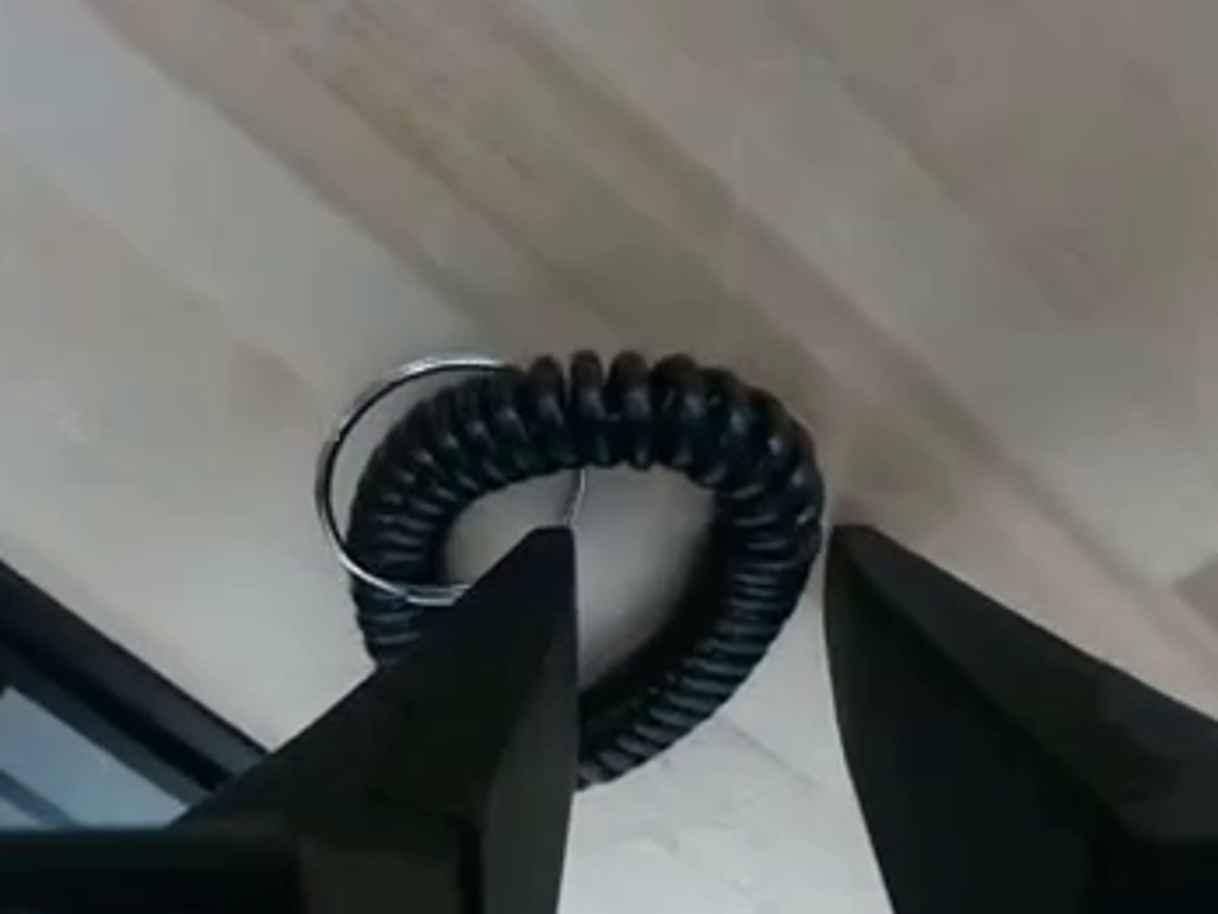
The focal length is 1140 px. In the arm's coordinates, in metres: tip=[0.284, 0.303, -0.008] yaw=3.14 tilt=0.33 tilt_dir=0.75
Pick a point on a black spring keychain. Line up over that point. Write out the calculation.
Black spring keychain: at (544, 418)
Going straight down, the gripper lands at: (728, 591)
Error right in the image ≈ -0.017 m
Error up in the image ≈ 0.019 m
Image right, in the arm's axes = (cos(yaw), sin(yaw)) = (cos(3.14), sin(3.14)) = (-1.000, 0.002)
Image up, in the arm's axes = (-sin(yaw), cos(yaw)) = (-0.002, -1.000)
Move = error right × image right + error up × image up = -0.017 × (-1.000, 0.002) + 0.019 × (-0.002, -1.000) = (0.017, -0.019) m
New position = tip + move = (0.284, 0.303) + (0.017, -0.019) = (0.301, 0.284) m
Length of the move = √(0.017² + (-0.019)²) = 0.025 m
Lined up before the move (within 0.02 m)? 0.025 ≥ 0.02, so no
